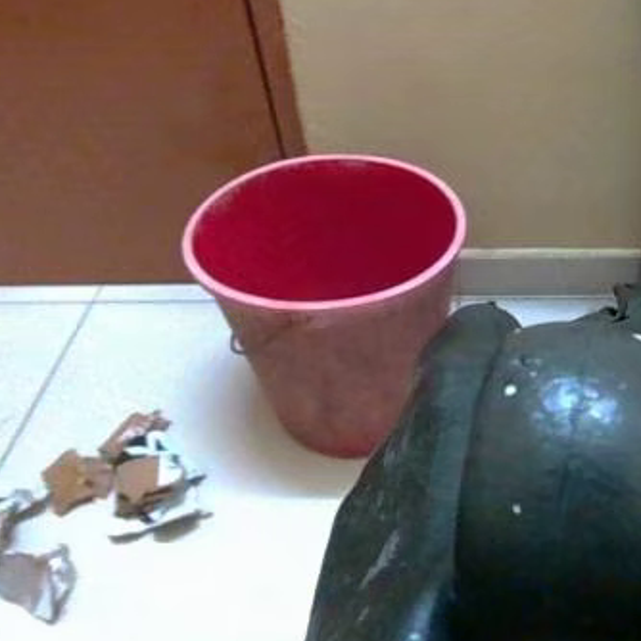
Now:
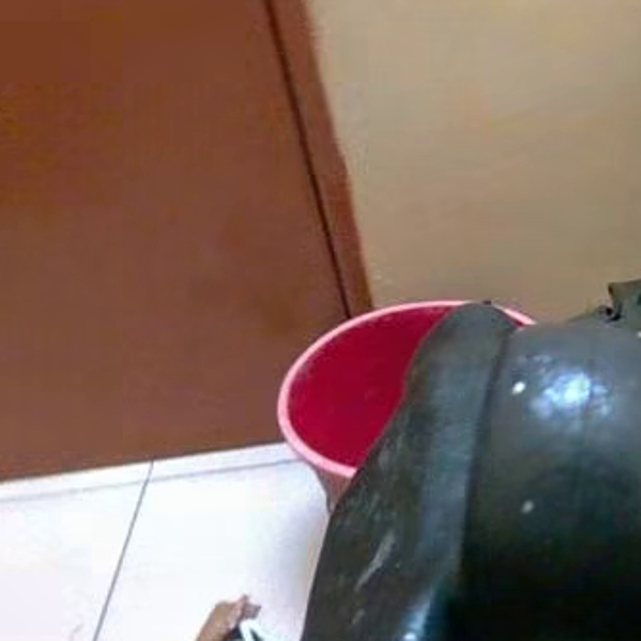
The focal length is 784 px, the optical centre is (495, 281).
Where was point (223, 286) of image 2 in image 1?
[164, 119]
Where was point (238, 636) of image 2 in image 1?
[143, 443]
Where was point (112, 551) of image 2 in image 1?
[48, 358]
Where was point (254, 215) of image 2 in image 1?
[192, 49]
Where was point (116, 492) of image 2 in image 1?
[63, 307]
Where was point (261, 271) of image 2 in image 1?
[200, 108]
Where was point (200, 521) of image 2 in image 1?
[133, 342]
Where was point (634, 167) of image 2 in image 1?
[569, 45]
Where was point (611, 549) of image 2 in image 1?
on the gripper
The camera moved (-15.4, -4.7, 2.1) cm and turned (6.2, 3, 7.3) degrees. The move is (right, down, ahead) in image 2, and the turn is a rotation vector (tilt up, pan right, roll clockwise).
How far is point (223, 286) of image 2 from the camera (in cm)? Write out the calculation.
In image 1: (164, 119)
Lens distortion: small
With the camera's turn undone = (164, 119) rotated by (-6.2, -3, -7.3) degrees = (107, 249)
Shift in x = 107 - 223 = -116 px
Pixels from centre = 107 - 495 = -388 px
Depth = (focal length × move right - pixels from centre × move ahead) / shift = (784 × (-15.4) - (-388) × 2.1) / (-116) = (-12073.6 - (-814.8)) / (-116) = -11258.8 / (-116) = 97.1 cm
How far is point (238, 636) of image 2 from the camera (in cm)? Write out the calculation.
In image 1: (143, 443)
Lens distortion: small
With the camera's turn undone = (143, 443) rotated by (-6.2, -3, -7.3) degrees = (111, 588)
Shift in x = 111 - 238 = -127 px
Pixels from centre = 111 - 495 = -384 px
Depth = (focal length × move right - pixels from centre × move ahead) / shift = (784 × (-15.4) - (-384) × 2.1) / (-127) = (-12073.6 - (-806.4)) / (-127) = -11267.2 / (-127) = 88.7 cm
